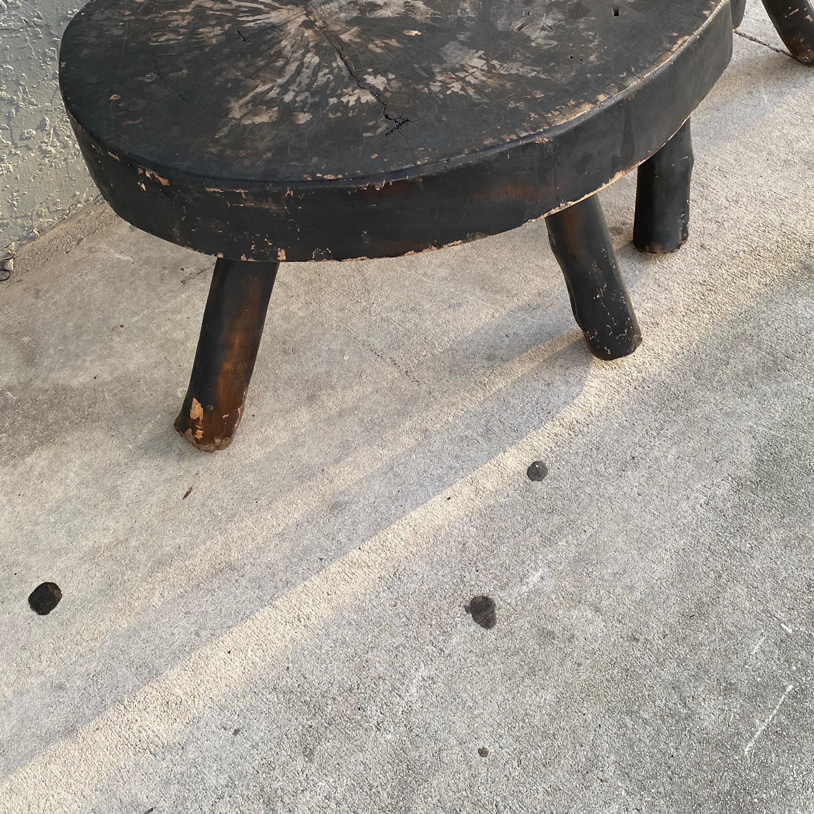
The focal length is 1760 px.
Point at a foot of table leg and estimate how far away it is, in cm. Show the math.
Pixel: (226, 352)
Opposite edges: (202, 450), (250, 260)
Size in pixels = sqrt((250 - 202)^2 + (450 - 260)^2) = 196 px
Physical size: about 21.6 cm
Distance from the camera = focal length * physical size / size in pixels = 1760 * 21.6 / 196 = 194.0 cm
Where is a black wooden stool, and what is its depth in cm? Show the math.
Pixel: (391, 98)
Opposite edges: (78, 133), (727, 58)
Size in pixels = sqrt((727 - 78)^2 + (133 - 58)^2) = 653 px
Physical size: about 67.1 cm
Distance from the camera = focal length * physical size / size in pixels = 1760 * 67.1 / 653 = 180.9 cm
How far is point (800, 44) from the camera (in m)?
2.543
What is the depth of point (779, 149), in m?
2.429
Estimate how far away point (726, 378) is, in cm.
206.2
